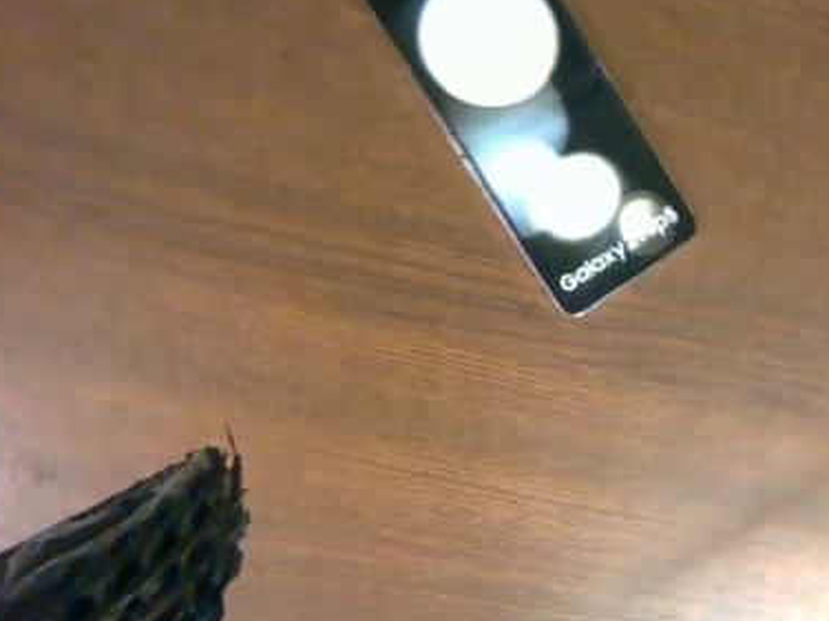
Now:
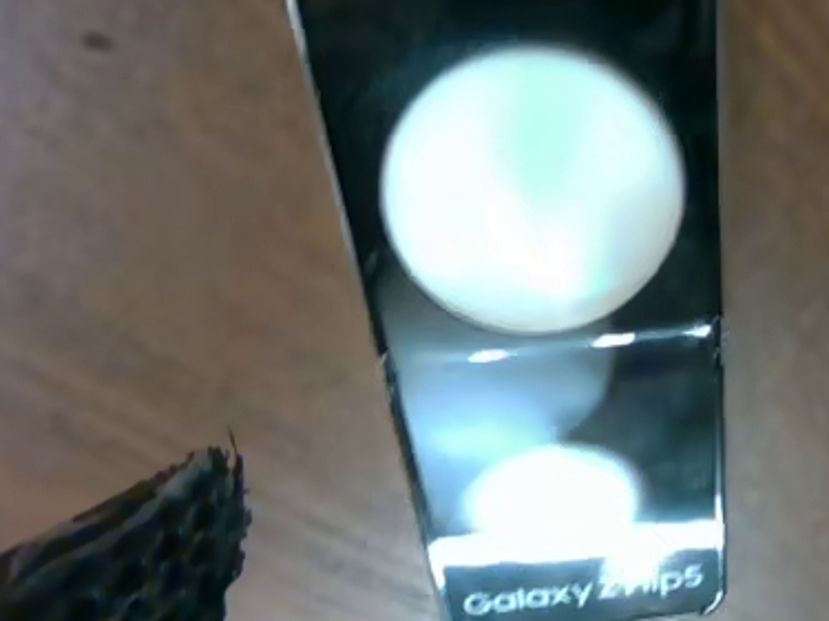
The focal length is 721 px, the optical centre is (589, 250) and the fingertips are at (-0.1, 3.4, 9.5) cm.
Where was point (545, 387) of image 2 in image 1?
[538, 128]
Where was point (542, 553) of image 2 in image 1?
[583, 226]
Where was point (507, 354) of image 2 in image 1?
[513, 115]
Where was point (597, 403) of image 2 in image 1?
[568, 128]
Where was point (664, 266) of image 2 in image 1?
[564, 51]
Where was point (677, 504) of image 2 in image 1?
[639, 174]
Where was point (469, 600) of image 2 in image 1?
[562, 280]
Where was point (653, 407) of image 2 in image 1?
[596, 121]
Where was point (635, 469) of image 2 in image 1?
[605, 158]
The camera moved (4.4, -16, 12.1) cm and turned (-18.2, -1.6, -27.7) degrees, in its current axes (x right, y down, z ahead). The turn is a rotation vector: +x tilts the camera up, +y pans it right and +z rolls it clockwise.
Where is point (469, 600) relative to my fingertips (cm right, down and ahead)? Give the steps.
Same point in image 1: (562, 280)
Lens distortion: small
Without the rotation = (562, 280) rotated by (18.2, 1.6, 27.7) degrees = (626, 43)
Disparity in y = 43 - 600 = -557 px
Pixels from centre = 43 - 250 = -207 px
Depth = (focal length * move down - pixels from centre * move ahead) / disparity = (721 * (-16) - (-207) * 12.1) / (-557) = (-11536 - (-2504.7)) / (-557) = -9031.3 / (-557) = 16.2 cm
Right of the camera = (x - centre x) * depth / focal length = (469 - 589) * 16.2 / 721 = -2.7 cm
Down from the camera = (y - centre y) * depth / focal length = (600 - 250) * 16.2 / 721 = 7.9 cm
Offset = (right, down, depth) - fingertips = (-2.7, 7.9, 16.2) - (-0.1, 3.4, 9.5) = (-2.6, 4.5, 6.7) cm
Would closing now pinch that exact spot? no
